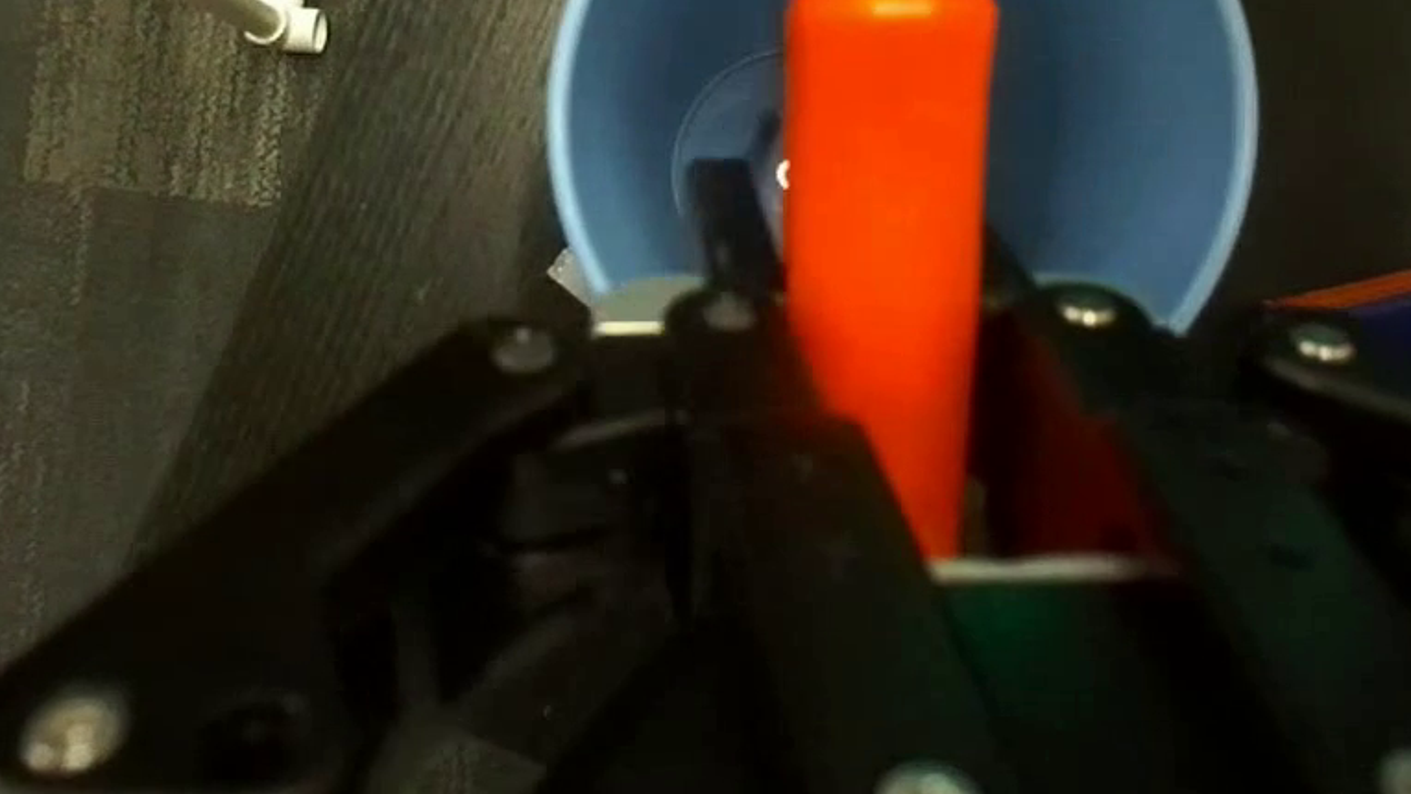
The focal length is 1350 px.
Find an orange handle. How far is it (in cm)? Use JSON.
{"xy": [889, 30], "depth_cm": 13.4}
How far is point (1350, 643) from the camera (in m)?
0.08
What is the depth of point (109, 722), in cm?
7.8
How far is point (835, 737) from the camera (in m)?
0.07
